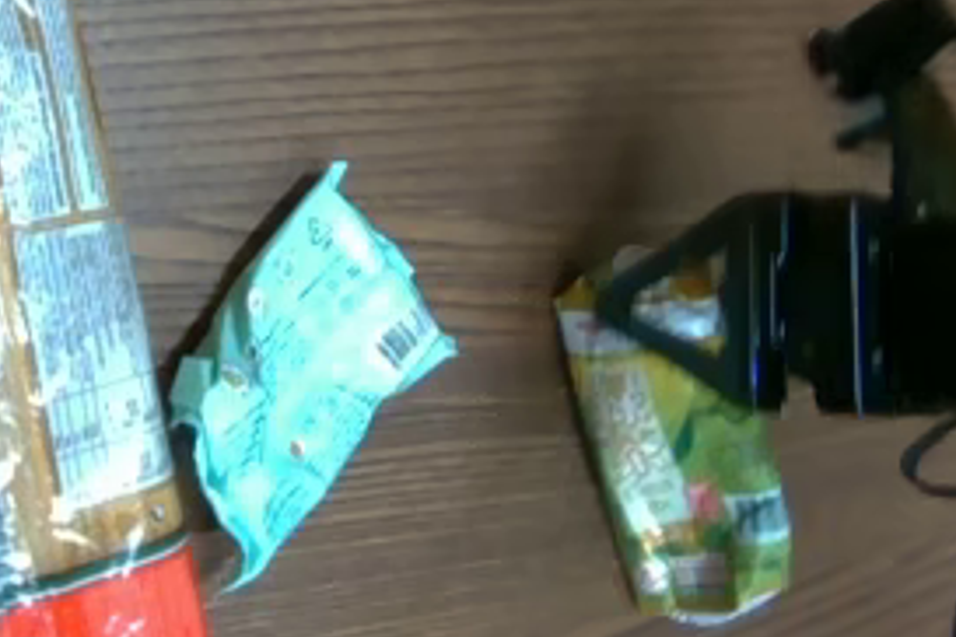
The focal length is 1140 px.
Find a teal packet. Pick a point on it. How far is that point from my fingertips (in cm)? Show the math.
Where the fingertips would meet: at (324, 587), depth ≈ 9.5 cm
Teal packet: at (320, 341), depth ≈ 37.4 cm
Forward = object depth − fingertip depth = 37.4 − 9.5 = 27.9 cm
Right of the fingertips ≈ -0.4 cm
Down from the fingertips ≈ 1.8 cm
Straight-line distance = √(forward² + right² + down²) = √(27.9² + (-0.4)² + 1.8²) = 28.0 cm
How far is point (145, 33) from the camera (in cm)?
38.5
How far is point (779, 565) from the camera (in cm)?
42.1
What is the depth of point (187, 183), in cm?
38.6
